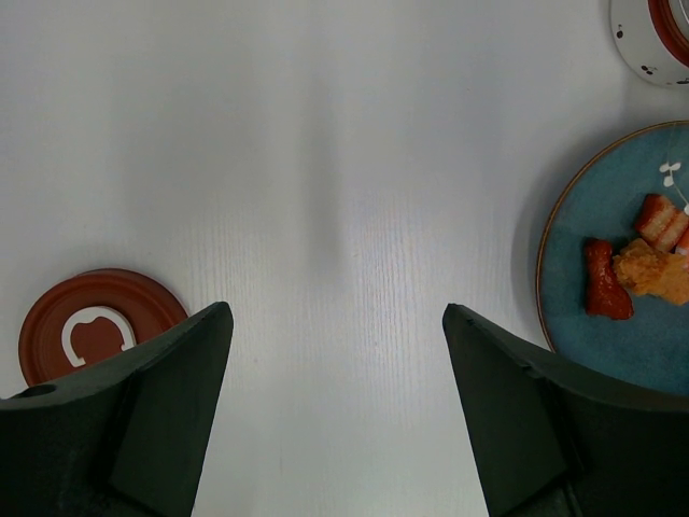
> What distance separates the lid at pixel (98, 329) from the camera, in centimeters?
28.9 centimeters
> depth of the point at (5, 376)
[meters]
0.304 meters
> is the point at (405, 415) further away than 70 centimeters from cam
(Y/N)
N
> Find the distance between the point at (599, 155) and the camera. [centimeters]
28.4 centimeters
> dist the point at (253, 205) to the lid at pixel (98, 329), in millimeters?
138 millimeters
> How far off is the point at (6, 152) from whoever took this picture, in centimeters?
28.6 centimeters
